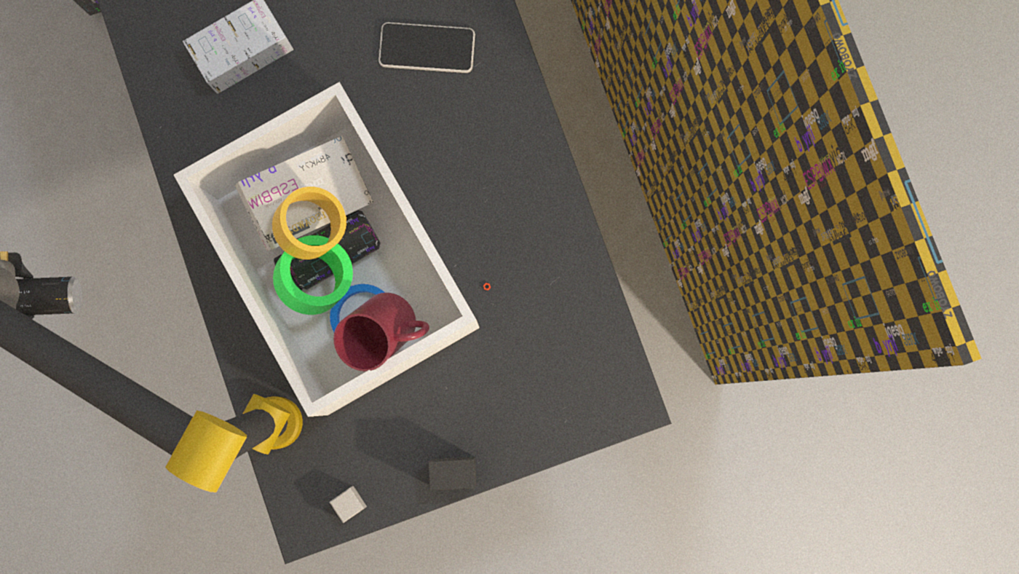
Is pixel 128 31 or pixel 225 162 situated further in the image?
pixel 128 31

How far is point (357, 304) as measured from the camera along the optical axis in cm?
170.3

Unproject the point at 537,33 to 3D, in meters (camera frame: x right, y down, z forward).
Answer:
(0.066, -0.594, 2.653)

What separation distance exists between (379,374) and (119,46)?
0.685 metres

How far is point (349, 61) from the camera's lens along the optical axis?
1.744m

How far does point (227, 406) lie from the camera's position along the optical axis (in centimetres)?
256.5

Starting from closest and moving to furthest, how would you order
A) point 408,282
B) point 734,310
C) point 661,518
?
point 408,282, point 734,310, point 661,518

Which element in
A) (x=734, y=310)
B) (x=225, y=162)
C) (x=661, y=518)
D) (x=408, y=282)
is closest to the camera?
(x=225, y=162)

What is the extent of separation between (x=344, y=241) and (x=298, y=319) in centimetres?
14.9

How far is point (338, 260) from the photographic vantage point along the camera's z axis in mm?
1604

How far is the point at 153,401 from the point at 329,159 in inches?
21.64

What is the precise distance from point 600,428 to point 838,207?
20.25 inches

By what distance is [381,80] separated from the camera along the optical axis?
68.55 inches

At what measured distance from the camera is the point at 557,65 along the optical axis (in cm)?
264.5

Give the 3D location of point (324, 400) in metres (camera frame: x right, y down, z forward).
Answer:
(-0.249, 0.153, 1.523)

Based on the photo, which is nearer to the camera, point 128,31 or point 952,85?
point 128,31

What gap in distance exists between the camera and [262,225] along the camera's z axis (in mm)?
1596

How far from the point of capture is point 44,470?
8.366 feet

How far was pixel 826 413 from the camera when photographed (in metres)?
2.565

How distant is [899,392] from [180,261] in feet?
5.465

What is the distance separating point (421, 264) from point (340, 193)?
0.557 ft

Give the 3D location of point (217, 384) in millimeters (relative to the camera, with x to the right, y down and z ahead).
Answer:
(-661, 220, 2570)

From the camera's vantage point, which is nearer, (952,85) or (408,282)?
(408,282)
